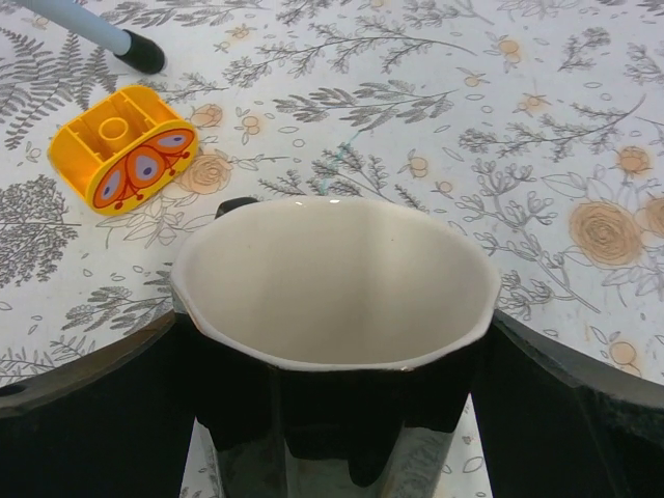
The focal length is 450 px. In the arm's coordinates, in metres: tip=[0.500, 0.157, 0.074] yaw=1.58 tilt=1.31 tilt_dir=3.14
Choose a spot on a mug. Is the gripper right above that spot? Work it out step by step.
Mug: at (374, 386)
Where the gripper would land: (332, 344)
Gap right in the picture ≈ 0.008 m
Gap up in the picture ≈ -0.032 m
Picture right, in the arm's axes = (cos(yaw), sin(yaw)) = (cos(1.58), sin(1.58)) = (-0.009, 1.000)
Picture up, in the arm's axes = (-sin(yaw), cos(yaw)) = (-1.000, -0.009)
Move = gap right × picture right + gap up × picture up = 0.008 × (-0.009, 1.000) + (-0.032) × (-1.000, -0.009) = (0.032, 0.008) m
New position = tip + move = (0.500, 0.157) + (0.032, 0.008) = (0.532, 0.165) m
Distance to move = √(0.032² + 0.008²) = 0.033 m
Lined up (within 0.02 m)? 0.033 ≥ 0.02, so no
